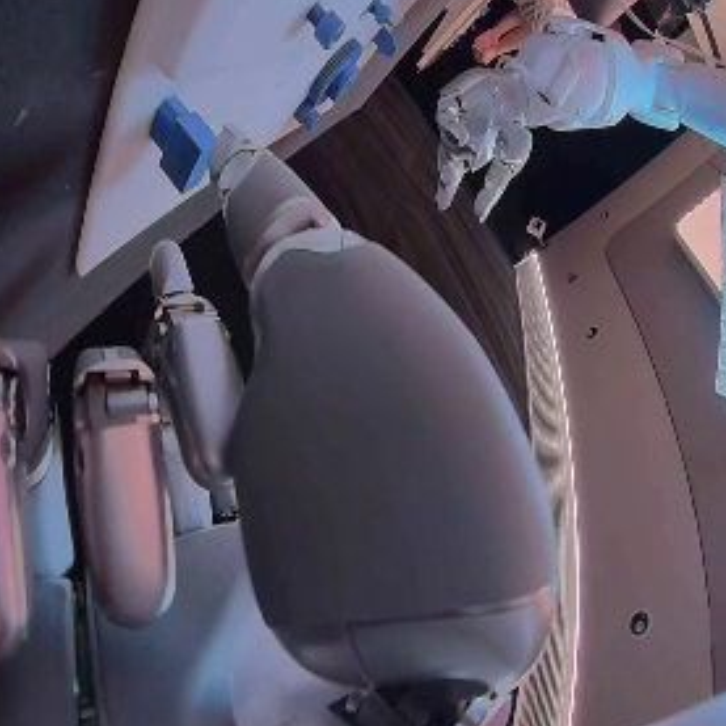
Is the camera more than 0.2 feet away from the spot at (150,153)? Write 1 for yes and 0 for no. 1
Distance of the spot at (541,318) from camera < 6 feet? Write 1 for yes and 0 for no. 0
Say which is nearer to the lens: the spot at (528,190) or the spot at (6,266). The spot at (6,266).
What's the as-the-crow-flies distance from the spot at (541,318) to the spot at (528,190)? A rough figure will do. 3 feet.
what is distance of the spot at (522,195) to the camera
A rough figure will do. 10 feet.
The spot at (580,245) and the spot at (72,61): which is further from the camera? The spot at (580,245).
